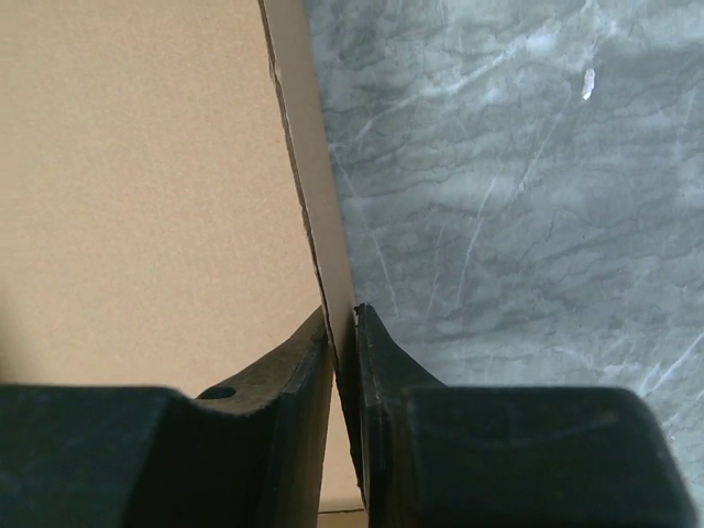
The spot at pixel x=199, y=116 is at a depth of 5.8 inches.
In this image, the depth of the spot at pixel x=87, y=91 is roughly 5.8 inches.
The spot at pixel x=597, y=304 is farther from the camera than the spot at pixel x=453, y=461 by 5.0 inches.
